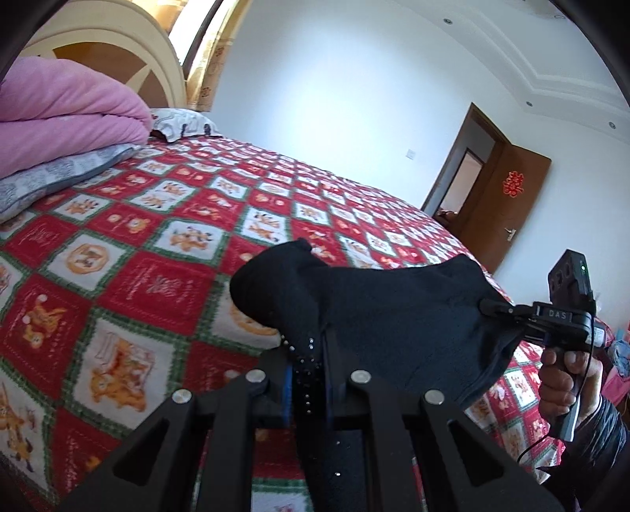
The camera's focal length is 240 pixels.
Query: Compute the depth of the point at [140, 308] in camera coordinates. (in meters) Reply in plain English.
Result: The estimated depth of the point at [140, 308] from the camera is 0.17 m.
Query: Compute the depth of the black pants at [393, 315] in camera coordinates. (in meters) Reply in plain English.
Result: The estimated depth of the black pants at [393, 315] from the camera is 0.16 m.
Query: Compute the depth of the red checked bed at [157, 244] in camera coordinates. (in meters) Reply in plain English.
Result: The estimated depth of the red checked bed at [157, 244] from the camera is 0.24 m.
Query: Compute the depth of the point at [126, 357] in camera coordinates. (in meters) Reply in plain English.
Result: The estimated depth of the point at [126, 357] from the camera is 0.13 m.
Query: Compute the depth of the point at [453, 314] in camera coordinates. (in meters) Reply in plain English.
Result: The estimated depth of the point at [453, 314] from the camera is 0.18 m.
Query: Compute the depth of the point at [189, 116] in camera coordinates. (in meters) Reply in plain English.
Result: The estimated depth of the point at [189, 116] from the camera is 0.78 m.
